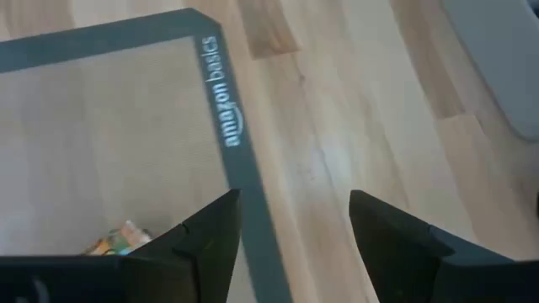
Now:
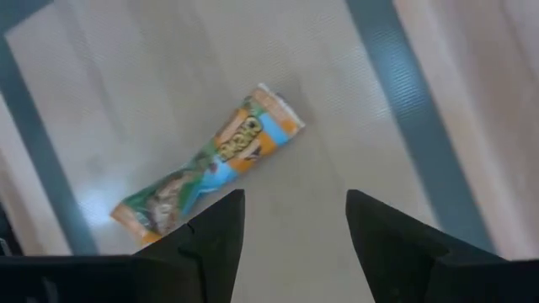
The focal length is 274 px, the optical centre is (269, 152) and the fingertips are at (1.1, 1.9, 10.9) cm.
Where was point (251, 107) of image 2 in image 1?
[113, 241]
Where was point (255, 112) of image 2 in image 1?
[115, 247]
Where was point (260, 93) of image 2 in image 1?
[126, 229]
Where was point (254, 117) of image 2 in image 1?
[113, 251]
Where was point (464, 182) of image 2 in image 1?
out of view
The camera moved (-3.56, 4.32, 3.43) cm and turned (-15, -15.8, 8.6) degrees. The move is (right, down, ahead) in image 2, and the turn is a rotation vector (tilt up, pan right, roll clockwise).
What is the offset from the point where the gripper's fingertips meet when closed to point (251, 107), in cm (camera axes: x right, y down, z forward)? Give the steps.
Same point in image 1: (113, 241)
Lens distortion: small
Without the rotation = (113, 241) rotated by (15, 15.8, -8.6) degrees = (214, 175)
Parallax in y = 175 - 107 = 68 px
Pixels from centre = 175 - 152 = 23 px
Depth = (focal length * move down - pixels from centre * move ahead) / parallax = (274 * 4.32 - 23 * 3.43) / 68 = (1183.68 - 78.89) / 68 = 1104.79 / 68 = 16.2 cm
Right of the camera = (x - centre x) * depth / focal length = (251 - 269) * 16.2 / 274 = -1.1 cm
Down from the camera = (y - centre y) * depth / focal length = (107 - 152) * 16.2 / 274 = -2.7 cm
From the fingertips = (right, down, depth) - fingertips = (-1.1, -2.7, 16.2) - (1.1, 1.9, 10.9) = (-2.2, -4.6, 5.3) cm
Between the fingers? no
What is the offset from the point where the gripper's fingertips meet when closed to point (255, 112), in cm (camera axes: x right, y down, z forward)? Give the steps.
Same point in image 1: (115, 247)
Lens distortion: small
Without the rotation = (115, 247) rotated by (15, 15.8, -8.6) degrees = (217, 180)
Parallax in y = 180 - 112 = 68 px
Pixels from centre = 180 - 152 = 28 px
Depth = (focal length * move down - pixels from centre * move ahead) / parallax = (274 * 4.32 - 28 * 3.43) / 68 = (1183.68 - 96.04) / 68 = 1087.64 / 68 = 16.0 cm
Right of the camera = (x - centre x) * depth / focal length = (255 - 269) * 16.0 / 274 = -0.8 cm
Down from the camera = (y - centre y) * depth / focal length = (112 - 152) * 16.0 / 274 = -2.3 cm
From the fingertips = (right, down, depth) - fingertips = (-0.8, -2.3, 16.0) - (1.1, 1.9, 10.9) = (-1.9, -4.2, 5.1) cm
Between the fingers? no
